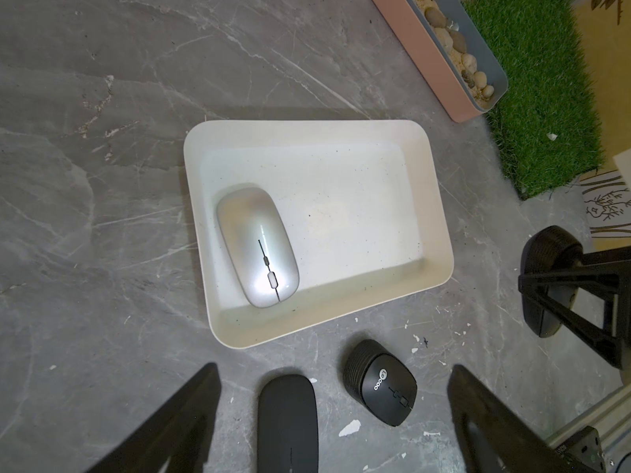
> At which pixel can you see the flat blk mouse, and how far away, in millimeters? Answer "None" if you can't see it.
(287, 422), 249 millimetres
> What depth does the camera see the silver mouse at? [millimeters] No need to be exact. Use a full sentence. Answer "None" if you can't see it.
From where the picture was taken, the silver mouse is about 252 millimetres away.
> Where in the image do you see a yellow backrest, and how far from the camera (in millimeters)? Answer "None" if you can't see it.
None
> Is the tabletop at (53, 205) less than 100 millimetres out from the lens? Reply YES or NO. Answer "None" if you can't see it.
NO
